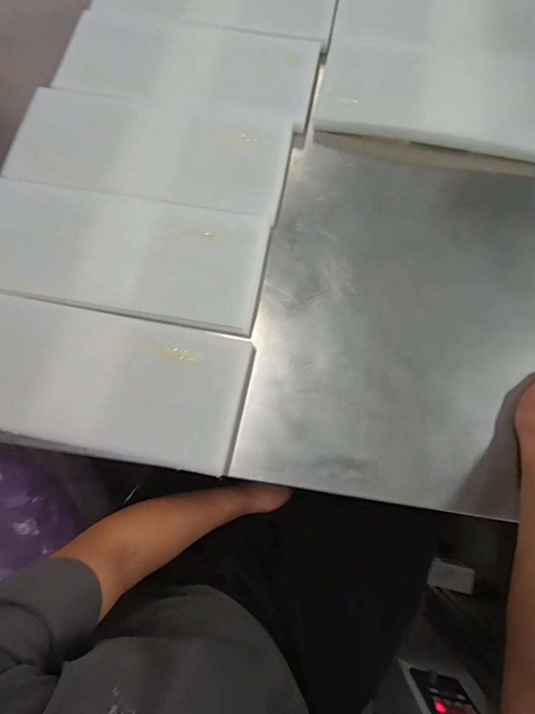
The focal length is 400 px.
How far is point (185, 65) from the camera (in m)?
0.61
